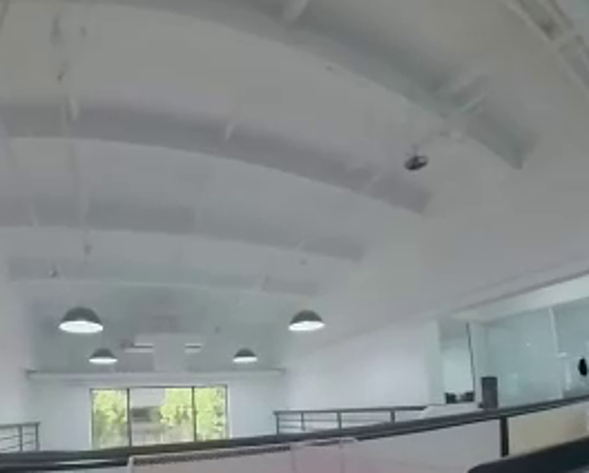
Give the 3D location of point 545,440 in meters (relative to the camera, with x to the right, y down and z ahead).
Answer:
(1.238, 0.854, 1.185)

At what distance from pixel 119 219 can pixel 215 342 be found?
9.922 feet

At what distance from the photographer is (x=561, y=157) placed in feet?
11.031

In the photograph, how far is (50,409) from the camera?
179.47 inches

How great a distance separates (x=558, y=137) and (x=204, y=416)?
646.7cm

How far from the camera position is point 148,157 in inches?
138.72

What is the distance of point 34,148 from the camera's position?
3033 mm

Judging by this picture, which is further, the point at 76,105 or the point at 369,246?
the point at 369,246

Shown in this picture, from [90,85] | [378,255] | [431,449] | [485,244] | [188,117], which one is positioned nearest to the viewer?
[431,449]

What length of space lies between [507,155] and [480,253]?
1.171 meters

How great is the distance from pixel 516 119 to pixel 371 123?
146.0 cm

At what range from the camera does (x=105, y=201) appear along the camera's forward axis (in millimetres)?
3881

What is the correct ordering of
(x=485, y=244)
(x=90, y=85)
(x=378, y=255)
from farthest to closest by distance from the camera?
(x=378, y=255) > (x=485, y=244) > (x=90, y=85)

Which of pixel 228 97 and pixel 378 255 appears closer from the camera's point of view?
pixel 228 97

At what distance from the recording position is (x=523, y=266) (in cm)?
350.8

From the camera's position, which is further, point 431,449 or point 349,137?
point 349,137

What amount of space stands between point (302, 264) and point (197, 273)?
5.225 ft

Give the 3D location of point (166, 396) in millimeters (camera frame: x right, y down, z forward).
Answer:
(-2319, 2676, 5229)

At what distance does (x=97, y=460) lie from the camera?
51.0 centimetres

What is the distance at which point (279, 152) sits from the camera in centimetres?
376.9

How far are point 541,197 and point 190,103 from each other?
3655mm

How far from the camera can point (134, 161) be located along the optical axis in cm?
353.5

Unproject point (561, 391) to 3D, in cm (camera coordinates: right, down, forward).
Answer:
(391.3, 186.6, 377.5)
